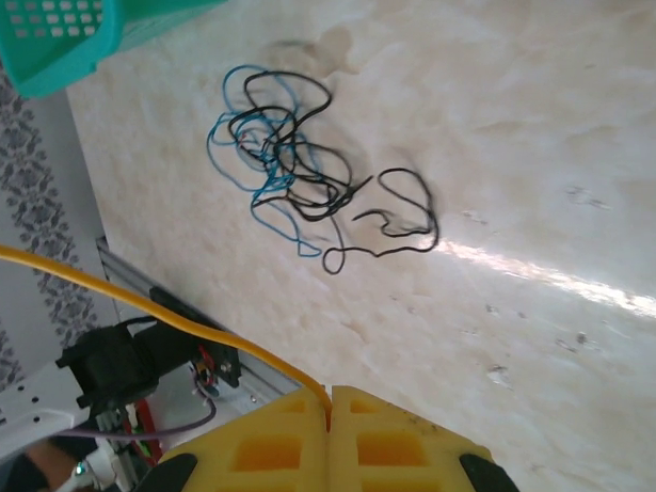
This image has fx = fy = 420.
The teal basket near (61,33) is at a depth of 38.0 cm.
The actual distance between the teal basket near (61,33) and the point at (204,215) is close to 20.5 cm.
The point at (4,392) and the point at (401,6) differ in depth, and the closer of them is the point at (401,6).
